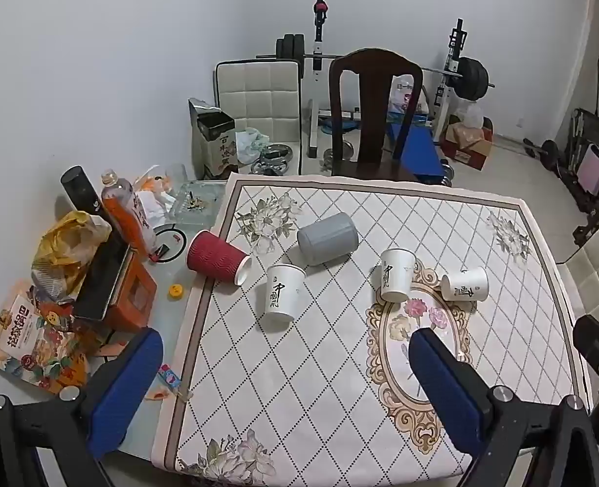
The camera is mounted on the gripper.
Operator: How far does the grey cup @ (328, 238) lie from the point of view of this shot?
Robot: 57.6cm
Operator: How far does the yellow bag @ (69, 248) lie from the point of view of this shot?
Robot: 43.2cm
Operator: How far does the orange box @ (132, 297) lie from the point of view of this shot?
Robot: 48.5cm
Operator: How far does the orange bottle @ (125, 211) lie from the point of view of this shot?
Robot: 52.0cm
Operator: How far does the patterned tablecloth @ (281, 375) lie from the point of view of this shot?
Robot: 48.0cm
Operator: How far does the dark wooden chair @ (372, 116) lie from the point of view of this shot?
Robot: 124.7cm
